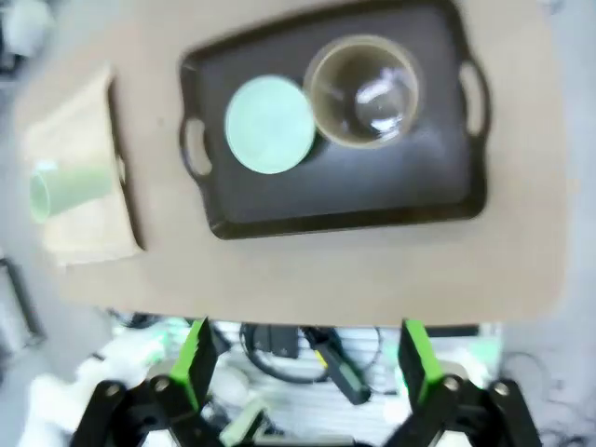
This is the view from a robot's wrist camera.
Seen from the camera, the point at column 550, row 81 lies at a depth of 304 mm.
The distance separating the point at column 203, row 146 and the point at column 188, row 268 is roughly 218 mm.
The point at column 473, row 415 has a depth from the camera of 83 mm.
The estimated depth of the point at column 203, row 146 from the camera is 481 mm.
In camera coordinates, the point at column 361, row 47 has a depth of 240 mm.
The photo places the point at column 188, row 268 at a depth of 569 mm.
